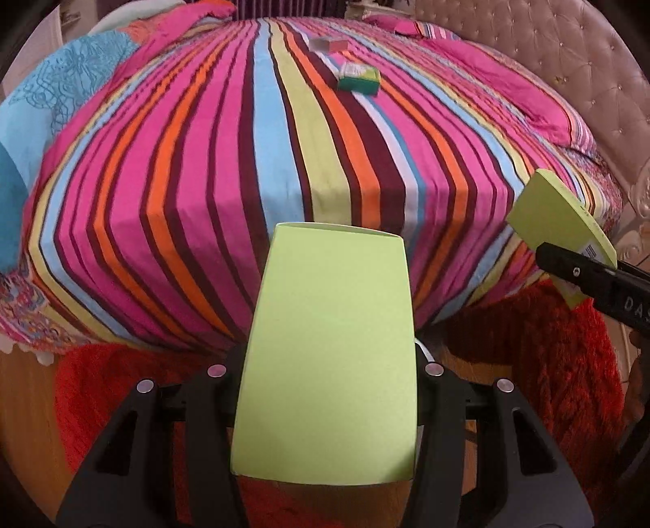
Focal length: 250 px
* **pixel x=202, y=239 z distance from camera:** 18.1 cm
* **pixel x=144, y=94 compared to pixel x=140, y=403, nearer:** pixel x=140, y=403
* **pixel x=204, y=91 camera distance:** 24.3 cm
* **pixel x=293, y=113 depth from viewpoint:** 21.4 cm
* **pixel x=447, y=131 depth (from camera):** 23.3 cm
